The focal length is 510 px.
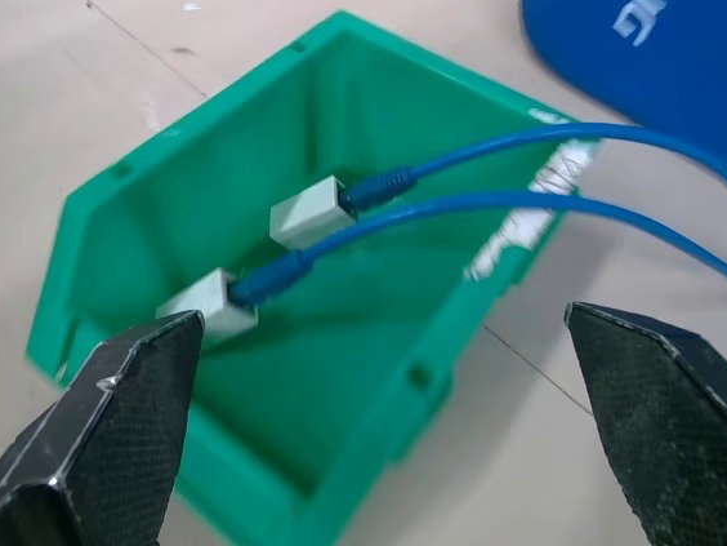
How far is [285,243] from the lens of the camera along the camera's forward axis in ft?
0.657

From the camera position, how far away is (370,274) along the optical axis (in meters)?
0.215

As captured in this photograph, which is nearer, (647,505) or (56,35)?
(647,505)

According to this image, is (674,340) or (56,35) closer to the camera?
(674,340)

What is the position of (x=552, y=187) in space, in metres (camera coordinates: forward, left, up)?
(0.161, -0.059, 0.027)

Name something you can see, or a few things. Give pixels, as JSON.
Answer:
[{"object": "blue cable", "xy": [538, 138]}]

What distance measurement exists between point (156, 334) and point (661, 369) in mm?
76

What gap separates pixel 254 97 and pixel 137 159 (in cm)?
4.6

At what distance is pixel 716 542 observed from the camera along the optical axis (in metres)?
0.064

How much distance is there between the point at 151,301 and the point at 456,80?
137 millimetres

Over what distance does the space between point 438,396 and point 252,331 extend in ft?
0.317

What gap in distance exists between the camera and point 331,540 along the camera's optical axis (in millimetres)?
114

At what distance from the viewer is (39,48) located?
11.92 inches

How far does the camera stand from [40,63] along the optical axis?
29.5 centimetres

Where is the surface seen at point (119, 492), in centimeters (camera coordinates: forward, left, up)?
(6.3, 3.1, -2.8)

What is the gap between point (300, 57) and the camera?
18.2cm

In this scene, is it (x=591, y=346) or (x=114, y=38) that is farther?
(x=114, y=38)

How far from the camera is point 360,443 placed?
0.116 meters
